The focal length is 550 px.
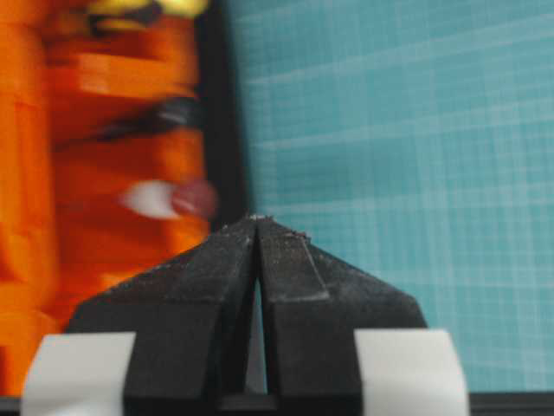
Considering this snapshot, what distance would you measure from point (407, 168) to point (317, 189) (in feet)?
0.223

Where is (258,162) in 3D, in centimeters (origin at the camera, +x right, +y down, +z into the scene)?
(-0.7, -3.3, 43.5)

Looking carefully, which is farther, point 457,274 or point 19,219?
point 457,274

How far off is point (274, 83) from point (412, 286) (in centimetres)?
18.4

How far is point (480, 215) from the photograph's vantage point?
0.364 metres

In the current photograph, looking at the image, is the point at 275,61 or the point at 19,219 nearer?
the point at 19,219

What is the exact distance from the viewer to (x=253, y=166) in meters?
0.437

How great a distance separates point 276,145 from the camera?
0.427m

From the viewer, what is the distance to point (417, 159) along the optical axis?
380mm

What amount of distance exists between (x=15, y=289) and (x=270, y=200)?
0.242 m

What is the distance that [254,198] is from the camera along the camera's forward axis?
0.436 m

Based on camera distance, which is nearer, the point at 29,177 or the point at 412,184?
the point at 29,177

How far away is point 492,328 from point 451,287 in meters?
0.037

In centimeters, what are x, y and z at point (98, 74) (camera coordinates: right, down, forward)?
(-8.5, -6.5, 27.6)

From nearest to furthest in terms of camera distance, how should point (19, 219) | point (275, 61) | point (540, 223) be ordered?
point (19, 219)
point (540, 223)
point (275, 61)

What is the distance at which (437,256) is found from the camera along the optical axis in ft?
1.228

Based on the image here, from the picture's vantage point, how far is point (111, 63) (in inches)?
10.93

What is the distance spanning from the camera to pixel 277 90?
0.427 meters

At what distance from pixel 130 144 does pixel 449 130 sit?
8.26 inches

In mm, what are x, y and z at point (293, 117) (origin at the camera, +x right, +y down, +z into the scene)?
(21, -66, 420)

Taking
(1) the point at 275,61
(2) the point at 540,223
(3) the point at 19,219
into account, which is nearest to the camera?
(3) the point at 19,219

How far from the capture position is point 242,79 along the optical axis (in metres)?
0.441

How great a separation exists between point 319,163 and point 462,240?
115 mm
